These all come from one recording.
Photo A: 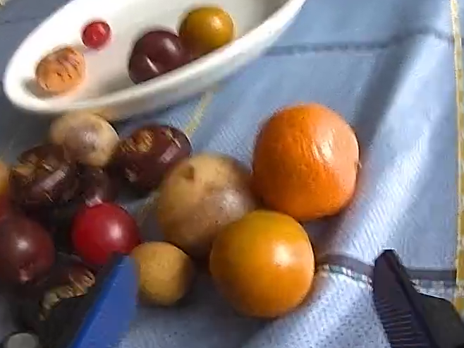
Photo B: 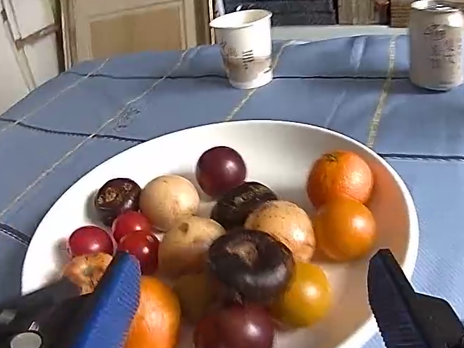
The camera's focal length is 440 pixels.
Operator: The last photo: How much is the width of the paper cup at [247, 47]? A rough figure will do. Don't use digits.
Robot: six centimetres
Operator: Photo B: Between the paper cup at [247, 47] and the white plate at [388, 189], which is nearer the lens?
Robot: the white plate
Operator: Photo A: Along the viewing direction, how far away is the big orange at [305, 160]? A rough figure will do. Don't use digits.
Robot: sixteen centimetres
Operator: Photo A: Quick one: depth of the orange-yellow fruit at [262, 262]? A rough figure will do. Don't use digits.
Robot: fourteen centimetres
